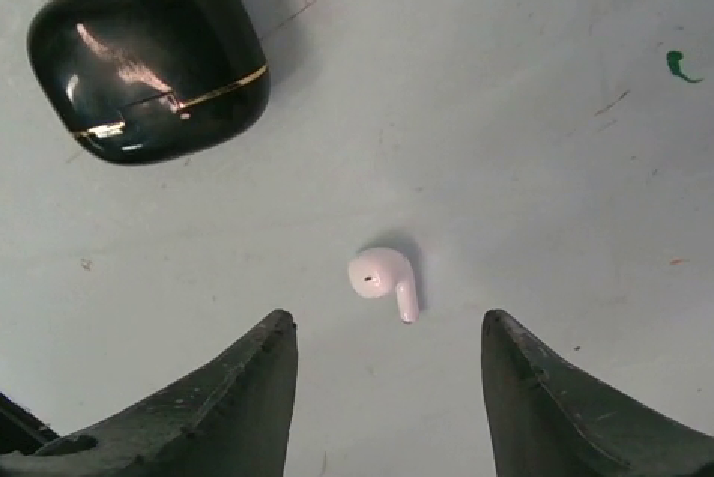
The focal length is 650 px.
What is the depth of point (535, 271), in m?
0.203
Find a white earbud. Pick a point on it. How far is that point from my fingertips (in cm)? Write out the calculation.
Where the fingertips would meet: pixel (385, 319), depth: about 14.9 cm
White earbud: pixel (384, 280), depth: about 19.7 cm
Ahead = object depth - fingertip depth = 19.7 - 14.9 = 4.8 cm
Right of the fingertips: about -0.1 cm
Down from the fingertips: about -0.6 cm
Distance = sqrt(ahead^2 + right^2 + down^2) = sqrt(4.8^2 + (-0.1)^2 + (-0.6)^2) = 4.8 cm
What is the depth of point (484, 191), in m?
0.188
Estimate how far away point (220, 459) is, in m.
0.084
